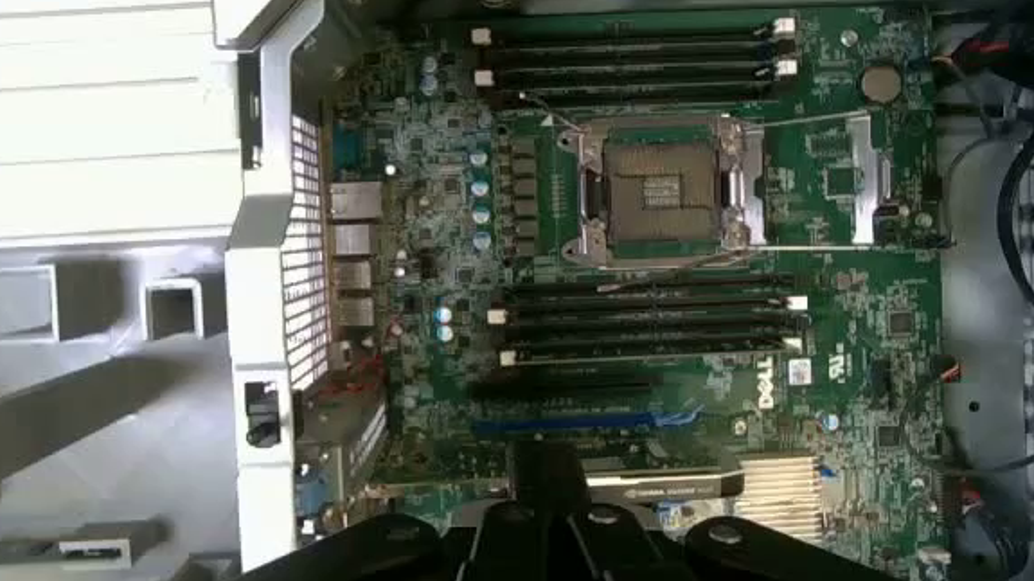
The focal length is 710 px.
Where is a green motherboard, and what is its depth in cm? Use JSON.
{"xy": [657, 247], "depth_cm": 35.7}
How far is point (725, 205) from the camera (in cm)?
35.4
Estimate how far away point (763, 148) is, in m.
0.359
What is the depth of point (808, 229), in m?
0.360
